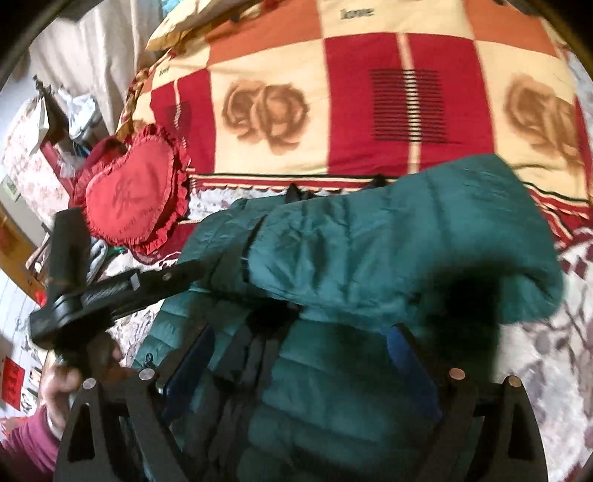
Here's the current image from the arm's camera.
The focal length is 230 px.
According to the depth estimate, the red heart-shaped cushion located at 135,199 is 52 cm from the camera.
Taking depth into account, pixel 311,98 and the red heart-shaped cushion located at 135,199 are 52 cm apart.
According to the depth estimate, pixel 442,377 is 6 cm from the camera.
